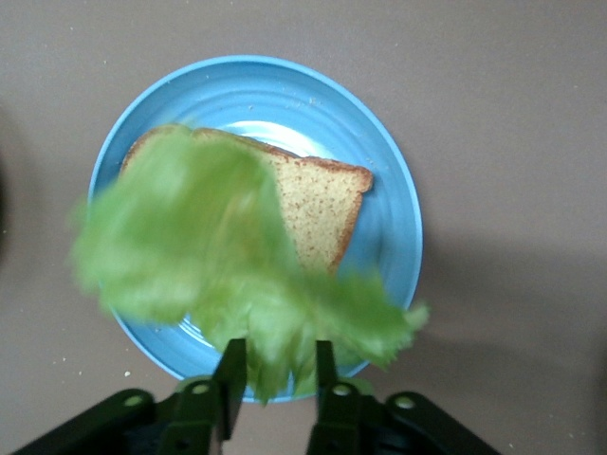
1. What's the camera's distance to pixel 288,326?
Around 146 mm.
2. Does pixel 205,104 lie beyond 350 mm of the camera? Write 1 for yes and 0 for no.
0
3. How far from the camera would you say pixel 417,221 is?
Around 193 mm.
4. I'd like the distance from the camera to pixel 254,131.
Around 213 mm.
5. Tell me the distance from the viewpoint to pixel 89,15.
Around 236 mm.
6. How far off is pixel 254,131 from pixel 242,105?
Around 16 mm.
7. Estimate the true distance between pixel 288,326 and pixel 89,15.
Around 240 mm.
